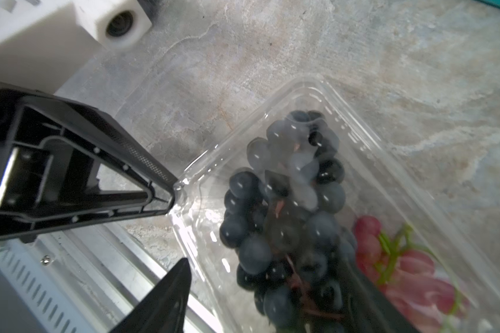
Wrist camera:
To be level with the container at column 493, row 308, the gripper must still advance 0.025 meters.
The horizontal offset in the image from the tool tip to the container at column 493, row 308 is 0.167 meters right.
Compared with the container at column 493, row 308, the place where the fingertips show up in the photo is higher.
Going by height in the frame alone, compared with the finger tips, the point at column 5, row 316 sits lower.
